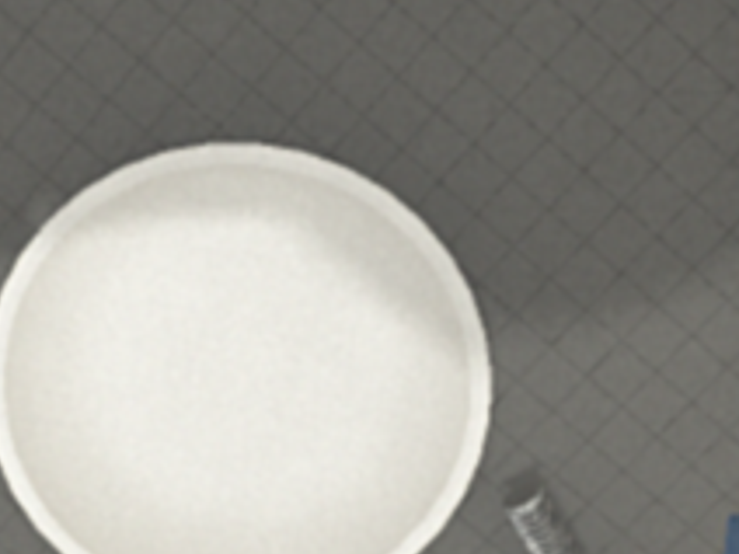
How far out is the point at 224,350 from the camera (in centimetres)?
18.4

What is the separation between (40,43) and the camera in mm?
172

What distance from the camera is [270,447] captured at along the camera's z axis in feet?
0.620

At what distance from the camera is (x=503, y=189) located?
185 millimetres

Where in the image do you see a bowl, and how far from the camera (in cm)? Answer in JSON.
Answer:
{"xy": [238, 385], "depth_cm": 18.6}

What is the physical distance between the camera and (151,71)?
0.574 feet

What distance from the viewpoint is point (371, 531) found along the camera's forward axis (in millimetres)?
186
